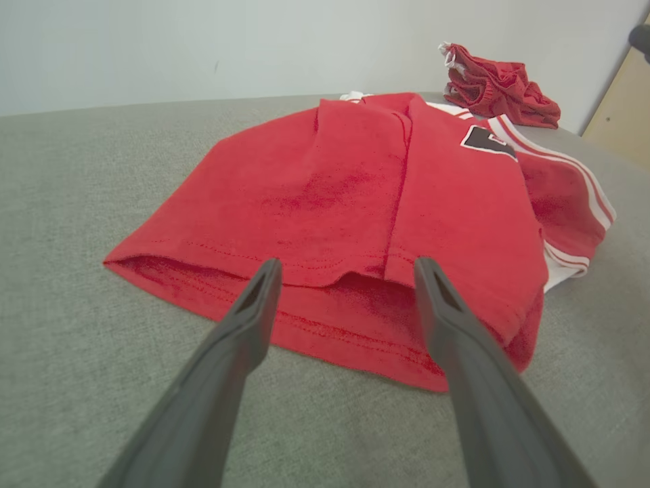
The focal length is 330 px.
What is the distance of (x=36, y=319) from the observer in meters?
0.15

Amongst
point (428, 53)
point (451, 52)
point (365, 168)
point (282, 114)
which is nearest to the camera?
point (365, 168)

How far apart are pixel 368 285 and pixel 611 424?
146 mm

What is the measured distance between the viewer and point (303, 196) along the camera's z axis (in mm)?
214

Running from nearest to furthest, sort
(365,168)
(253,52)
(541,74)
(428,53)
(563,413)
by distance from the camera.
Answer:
(563,413), (365,168), (253,52), (428,53), (541,74)

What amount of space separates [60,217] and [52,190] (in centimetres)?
2.9

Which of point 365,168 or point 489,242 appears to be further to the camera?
point 365,168

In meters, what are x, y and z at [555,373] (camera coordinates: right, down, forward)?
(0.129, 0.072, 0.171)

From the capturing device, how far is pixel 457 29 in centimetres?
70.1

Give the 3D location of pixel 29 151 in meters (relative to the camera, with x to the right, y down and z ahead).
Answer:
(-0.215, -0.067, 0.244)

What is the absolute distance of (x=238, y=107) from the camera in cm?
36.1

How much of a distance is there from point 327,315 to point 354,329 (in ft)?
0.05

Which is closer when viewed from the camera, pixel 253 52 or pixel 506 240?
pixel 506 240

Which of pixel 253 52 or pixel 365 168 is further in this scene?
pixel 253 52

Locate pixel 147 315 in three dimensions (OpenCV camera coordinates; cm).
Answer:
(-8.5, 3.4, 15.9)

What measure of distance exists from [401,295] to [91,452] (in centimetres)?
15.7

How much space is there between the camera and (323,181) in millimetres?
215

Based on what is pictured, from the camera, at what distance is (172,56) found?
51.0 cm

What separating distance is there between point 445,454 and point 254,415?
8.4 centimetres

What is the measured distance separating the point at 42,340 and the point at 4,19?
49.4 cm

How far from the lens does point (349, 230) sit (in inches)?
7.97

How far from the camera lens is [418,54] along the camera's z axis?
0.69 metres

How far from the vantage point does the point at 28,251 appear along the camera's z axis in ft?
0.57
